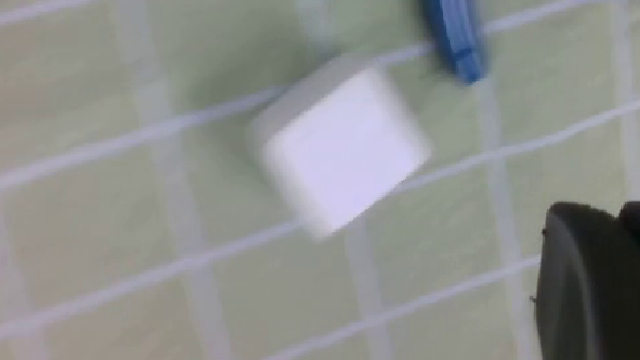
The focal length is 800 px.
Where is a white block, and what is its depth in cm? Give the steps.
Pixel: (341, 144)
Endpoints: (297, 84), (380, 200)
Size in pixels = √((380 - 297)² + (200 - 84)²) = 143 px
Real size ≈ 4.0 cm
Distance from the camera = focal length × real size / size in pixels = 800 × 4.0 / 143 = 22.4 cm
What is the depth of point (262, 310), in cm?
24.3
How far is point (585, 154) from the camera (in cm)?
26.3
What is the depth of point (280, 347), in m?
0.25
